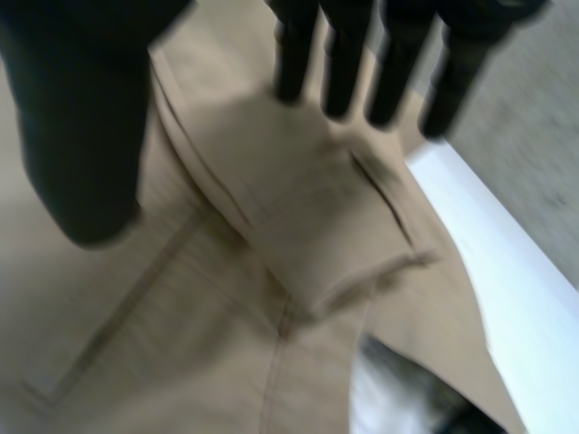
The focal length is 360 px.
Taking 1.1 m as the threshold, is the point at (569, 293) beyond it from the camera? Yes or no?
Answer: No
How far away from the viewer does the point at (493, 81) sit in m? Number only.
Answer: 0.681
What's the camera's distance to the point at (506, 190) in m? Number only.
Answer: 0.685
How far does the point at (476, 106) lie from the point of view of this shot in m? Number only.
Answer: 0.705
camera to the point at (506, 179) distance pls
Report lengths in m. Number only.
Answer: 0.683
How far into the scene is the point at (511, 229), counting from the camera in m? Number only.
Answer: 0.608
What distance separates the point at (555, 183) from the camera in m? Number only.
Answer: 0.633
